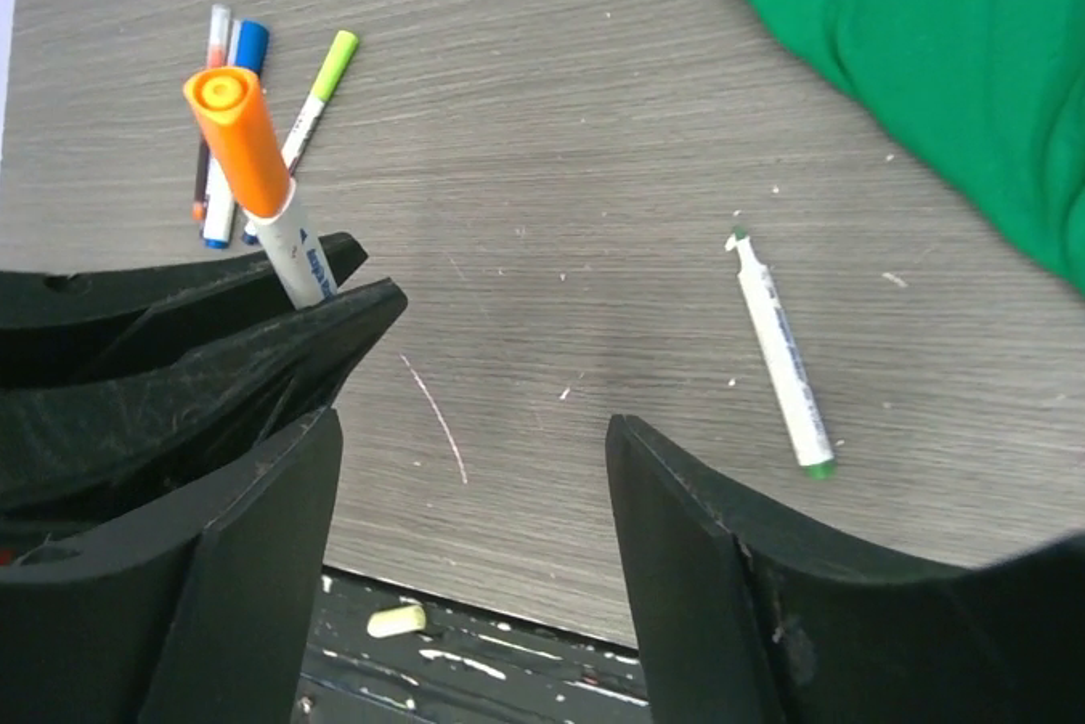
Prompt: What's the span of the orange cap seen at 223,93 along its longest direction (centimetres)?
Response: 3.0 centimetres.

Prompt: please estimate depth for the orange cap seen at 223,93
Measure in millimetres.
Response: 117 millimetres.

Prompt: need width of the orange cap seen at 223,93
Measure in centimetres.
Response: 1.2 centimetres.

